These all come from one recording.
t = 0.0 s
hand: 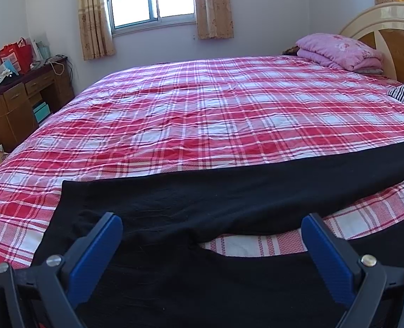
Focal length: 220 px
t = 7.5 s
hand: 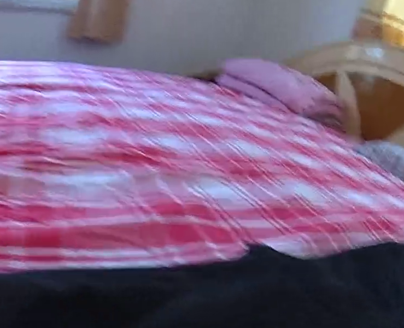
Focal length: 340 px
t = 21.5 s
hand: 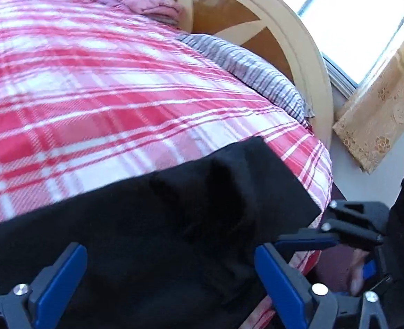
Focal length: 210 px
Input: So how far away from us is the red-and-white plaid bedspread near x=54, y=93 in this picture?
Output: ~19.1 centimeters
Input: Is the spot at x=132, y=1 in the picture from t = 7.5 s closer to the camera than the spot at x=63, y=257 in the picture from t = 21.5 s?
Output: no
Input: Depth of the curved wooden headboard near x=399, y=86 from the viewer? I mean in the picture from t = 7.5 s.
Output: ~135.9 centimeters
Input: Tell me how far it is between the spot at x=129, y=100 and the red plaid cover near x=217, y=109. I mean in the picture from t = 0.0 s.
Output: ~36.5 centimeters
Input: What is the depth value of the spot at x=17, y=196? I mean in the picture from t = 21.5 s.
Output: ~10.4 centimeters
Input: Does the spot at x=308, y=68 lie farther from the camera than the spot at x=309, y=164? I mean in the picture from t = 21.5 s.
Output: yes
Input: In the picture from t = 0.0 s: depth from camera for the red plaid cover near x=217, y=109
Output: ~60.5 centimeters
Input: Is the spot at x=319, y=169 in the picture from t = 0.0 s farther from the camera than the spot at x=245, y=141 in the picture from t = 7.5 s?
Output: no
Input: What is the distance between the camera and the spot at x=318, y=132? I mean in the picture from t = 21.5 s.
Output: ~94.6 centimeters
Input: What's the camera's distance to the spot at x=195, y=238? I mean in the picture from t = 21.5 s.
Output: ~15.6 centimeters
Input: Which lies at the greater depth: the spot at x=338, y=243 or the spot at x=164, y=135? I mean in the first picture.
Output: the spot at x=164, y=135
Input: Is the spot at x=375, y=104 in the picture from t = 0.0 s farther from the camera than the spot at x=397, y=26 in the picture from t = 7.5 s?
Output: no
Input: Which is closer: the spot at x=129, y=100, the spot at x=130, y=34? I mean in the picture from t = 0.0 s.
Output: the spot at x=129, y=100
